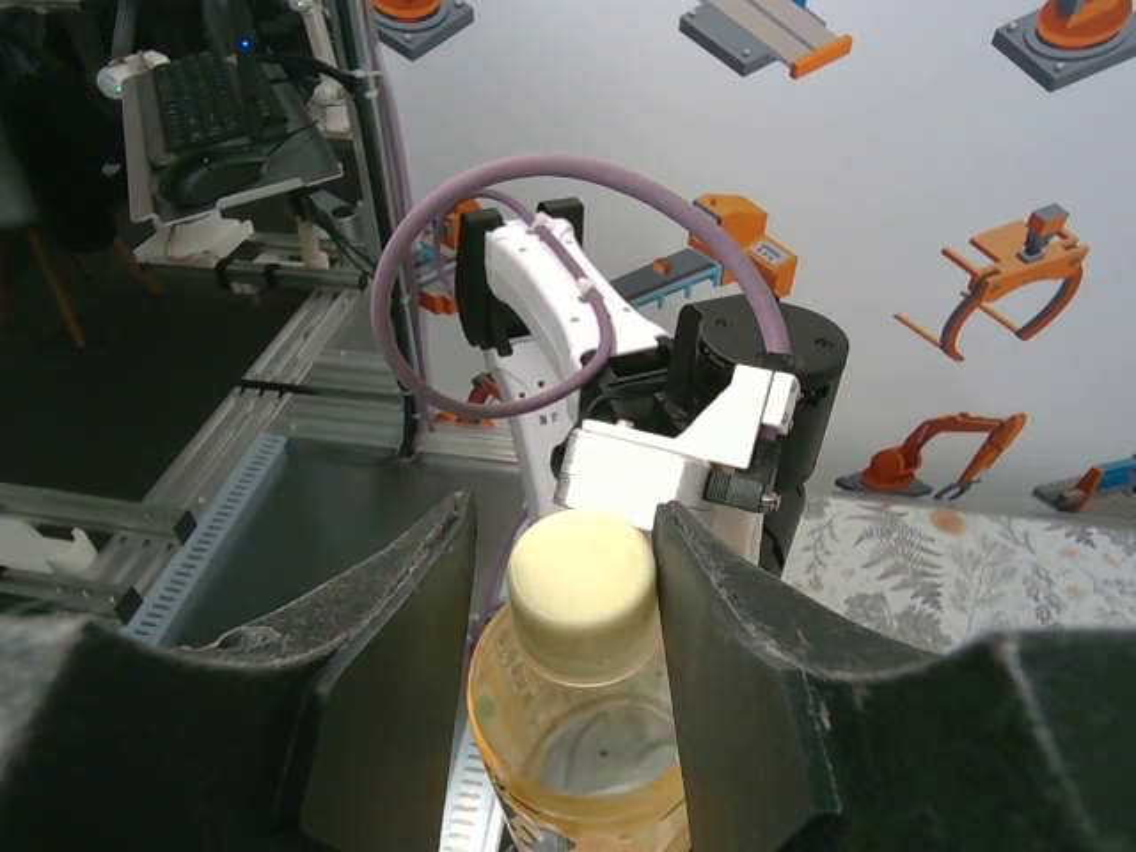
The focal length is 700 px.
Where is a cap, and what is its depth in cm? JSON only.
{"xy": [584, 595], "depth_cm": 13.0}
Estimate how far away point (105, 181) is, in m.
2.32
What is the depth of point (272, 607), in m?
0.74
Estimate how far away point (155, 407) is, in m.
2.23
